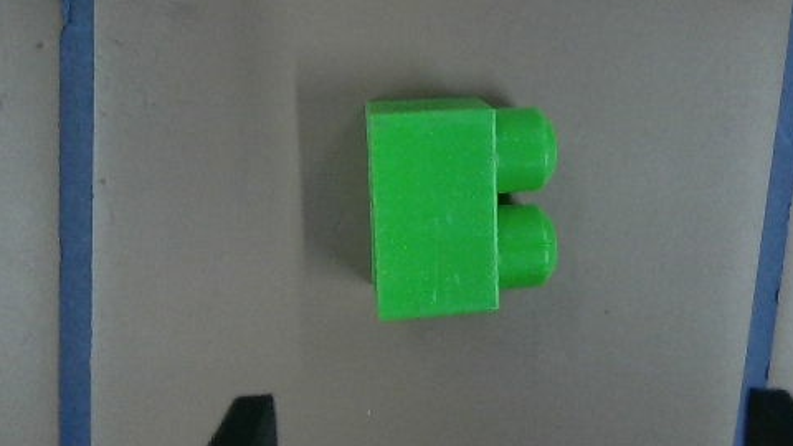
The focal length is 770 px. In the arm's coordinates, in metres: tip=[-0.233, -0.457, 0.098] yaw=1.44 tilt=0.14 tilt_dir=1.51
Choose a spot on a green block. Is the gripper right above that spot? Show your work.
Green block: at (451, 246)
Spot straight below the gripper: (458, 305)
Gap right in the picture ≈ -0.001 m
Gap up in the picture ≈ 0.019 m
Picture right, in the arm's axes = (cos(yaw), sin(yaw)) = (cos(1.44), sin(1.44)) = (0.130, 0.991)
Picture up, in the arm's axes = (-sin(yaw), cos(yaw)) = (-0.991, 0.130)
Move = gap right · picture right + gap up · picture up = -0.001 · (0.130, 0.991) + 0.019 · (-0.991, 0.130) = (-0.019, 0.001) m
New position = tip + move = (-0.233, -0.457) + (-0.019, 0.001) = (-0.252, -0.456) m
Length of the move = √((-0.019)² + 0.001²) = 0.019 m
Lined up (within 0.02 m)? 0.019 < 0.02, so yes
